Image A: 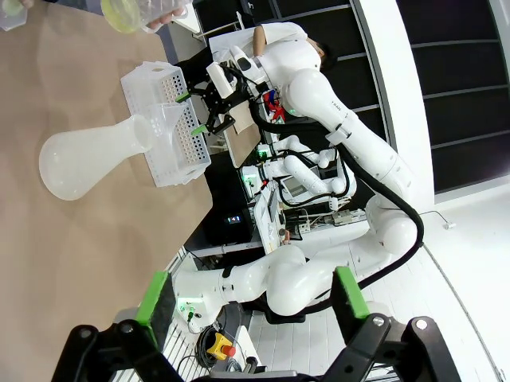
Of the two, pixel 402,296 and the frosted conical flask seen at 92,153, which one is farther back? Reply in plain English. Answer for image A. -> Looking at pixel 402,296 and the frosted conical flask seen at 92,153, the one further back is pixel 402,296.
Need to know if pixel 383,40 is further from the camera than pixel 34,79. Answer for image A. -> Yes
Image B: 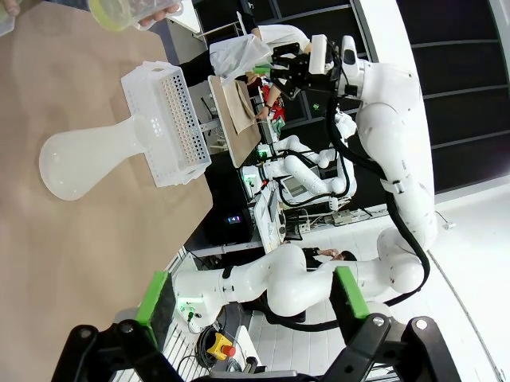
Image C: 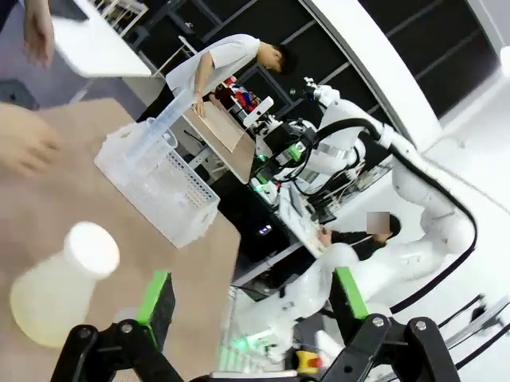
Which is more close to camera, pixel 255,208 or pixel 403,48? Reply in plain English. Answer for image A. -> Looking at pixel 255,208 and pixel 403,48, the camera sits closer to pixel 255,208.
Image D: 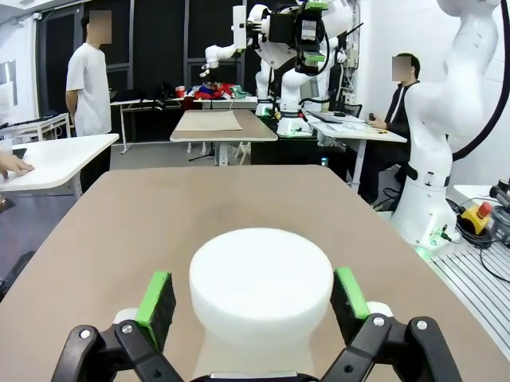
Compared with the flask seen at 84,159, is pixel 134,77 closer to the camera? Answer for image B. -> No
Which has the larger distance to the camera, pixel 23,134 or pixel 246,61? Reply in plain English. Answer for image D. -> Given pixel 23,134 and pixel 246,61, the farther one from the lens is pixel 246,61.
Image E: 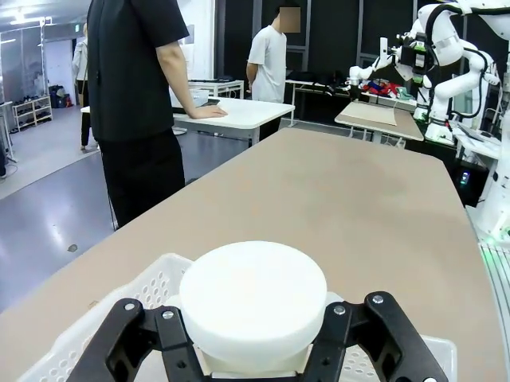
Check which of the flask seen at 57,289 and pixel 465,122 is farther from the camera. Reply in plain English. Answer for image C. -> Comparing the flask seen at 57,289 with pixel 465,122, the object at greater depth is pixel 465,122.
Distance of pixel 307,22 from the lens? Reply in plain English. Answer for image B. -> By my estimate, pixel 307,22 is 394 centimetres from the camera.
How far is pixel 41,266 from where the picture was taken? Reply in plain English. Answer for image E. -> The camera sees pixel 41,266 at a depth of 152 centimetres.
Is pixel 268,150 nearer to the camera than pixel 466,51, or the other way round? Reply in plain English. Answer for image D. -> Of the two, pixel 466,51 and pixel 268,150, the one nearest the camera is pixel 466,51.
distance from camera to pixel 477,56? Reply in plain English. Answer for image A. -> From the lens, pixel 477,56 is about 328 centimetres away.
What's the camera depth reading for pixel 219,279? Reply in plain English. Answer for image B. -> Seen from the camera, pixel 219,279 lies at a depth of 81 centimetres.
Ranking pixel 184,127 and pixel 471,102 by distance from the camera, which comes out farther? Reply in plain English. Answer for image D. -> Between pixel 184,127 and pixel 471,102, the one lying at greater depth is pixel 184,127.
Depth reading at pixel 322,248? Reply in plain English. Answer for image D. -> Seen from the camera, pixel 322,248 lies at a depth of 40 centimetres.
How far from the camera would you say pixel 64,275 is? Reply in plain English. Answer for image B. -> Along the camera's viewing axis, pixel 64,275 is 33 centimetres out.
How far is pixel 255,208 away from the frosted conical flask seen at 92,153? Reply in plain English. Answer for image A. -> The straight-line distance between pixel 255,208 and the frosted conical flask seen at 92,153 is 164 centimetres.
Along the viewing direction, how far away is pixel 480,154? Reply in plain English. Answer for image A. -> Along the camera's viewing axis, pixel 480,154 is 390 centimetres out.
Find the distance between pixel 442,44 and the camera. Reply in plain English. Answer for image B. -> The distance from the camera to pixel 442,44 is 339 centimetres.
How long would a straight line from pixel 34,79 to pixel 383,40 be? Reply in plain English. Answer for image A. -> The direct distance between pixel 34,79 and pixel 383,40 works out to 453 centimetres.
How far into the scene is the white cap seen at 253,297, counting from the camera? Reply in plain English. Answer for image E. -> Seen from the camera, the white cap seen at 253,297 lies at a depth of 10 centimetres.
